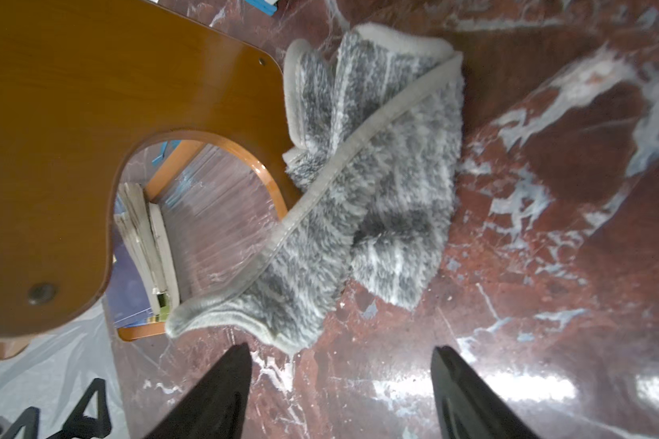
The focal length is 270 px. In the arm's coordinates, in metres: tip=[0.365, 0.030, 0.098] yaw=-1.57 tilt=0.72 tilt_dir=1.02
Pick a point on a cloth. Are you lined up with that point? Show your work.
Cloth: at (371, 177)
Going straight down, the gripper lands at: (408, 294)
Gap right in the picture: about -0.011 m
Gap up in the picture: about 0.058 m
Picture right, in the arm's axes = (cos(yaw), sin(yaw)) = (cos(-1.57), sin(-1.57)) = (0.001, -1.000)
Picture up, in the arm's axes = (-sin(yaw), cos(yaw)) = (1.000, 0.001)
Move = gap right * picture right + gap up * picture up = -0.011 * (0.001, -1.000) + 0.058 * (1.000, 0.001) = (0.058, 0.011) m
Target = tip + move = (0.365, 0.030) + (0.058, 0.011) = (0.423, 0.041) m
Distance to move = sqrt(0.058^2 + 0.011^2) = 0.059 m
Lined up (within 0.02 m)? 0.059 >= 0.02, so no
